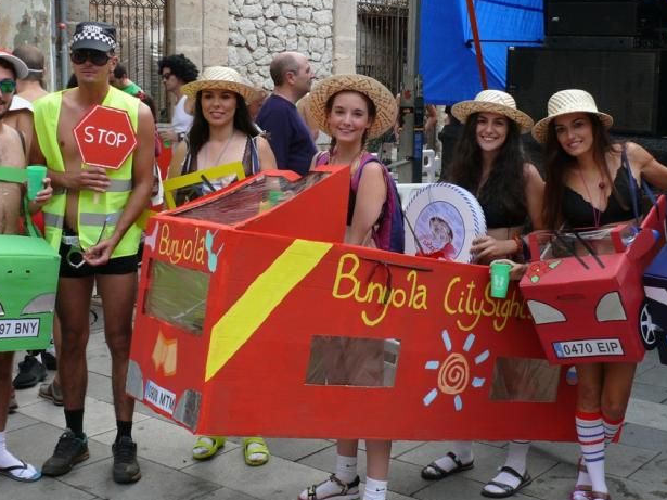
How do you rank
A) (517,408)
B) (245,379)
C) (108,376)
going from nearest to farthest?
(245,379)
(517,408)
(108,376)

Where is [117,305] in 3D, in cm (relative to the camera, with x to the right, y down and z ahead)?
(-97, 25, 463)

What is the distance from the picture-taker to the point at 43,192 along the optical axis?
14.2ft

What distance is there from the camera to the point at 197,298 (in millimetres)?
3632

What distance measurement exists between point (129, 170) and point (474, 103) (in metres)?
1.56

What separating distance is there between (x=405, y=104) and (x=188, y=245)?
658 cm

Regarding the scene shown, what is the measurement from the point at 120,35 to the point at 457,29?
6.51 meters

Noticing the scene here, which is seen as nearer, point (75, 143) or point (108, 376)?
point (75, 143)

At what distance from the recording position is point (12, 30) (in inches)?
442

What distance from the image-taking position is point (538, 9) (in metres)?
10.2

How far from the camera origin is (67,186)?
4485 millimetres

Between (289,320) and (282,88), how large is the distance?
323cm

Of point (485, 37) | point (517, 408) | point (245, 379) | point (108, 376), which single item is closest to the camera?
point (245, 379)

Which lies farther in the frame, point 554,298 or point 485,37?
point 485,37

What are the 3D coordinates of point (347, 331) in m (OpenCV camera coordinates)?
(0.05, 0.30, 3.74)

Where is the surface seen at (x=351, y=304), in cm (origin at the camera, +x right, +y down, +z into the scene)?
(7, 20, 373)

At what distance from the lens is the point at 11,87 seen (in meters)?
4.40

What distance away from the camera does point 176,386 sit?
3.70m

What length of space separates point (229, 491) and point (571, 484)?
1.55 metres

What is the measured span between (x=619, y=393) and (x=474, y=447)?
116 cm

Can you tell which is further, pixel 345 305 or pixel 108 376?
pixel 108 376

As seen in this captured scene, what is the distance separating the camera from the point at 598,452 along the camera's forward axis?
4.21 metres

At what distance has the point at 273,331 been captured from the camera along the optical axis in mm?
3602
